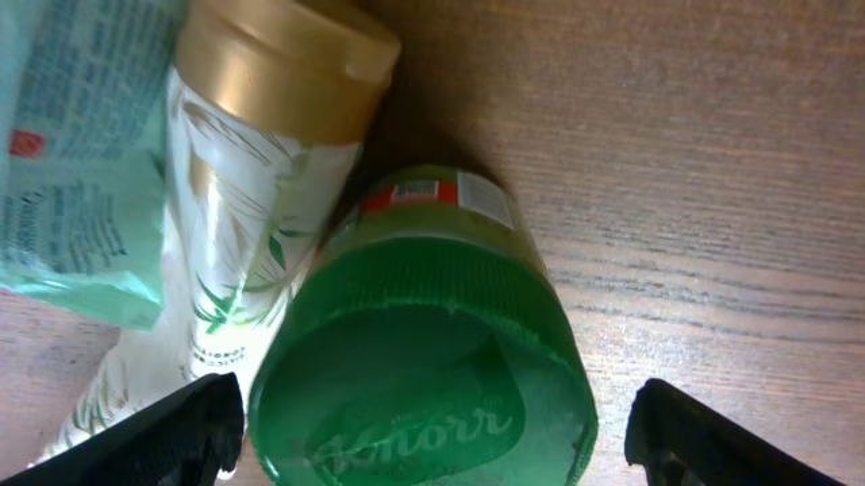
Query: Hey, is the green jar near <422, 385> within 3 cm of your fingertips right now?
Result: Yep.
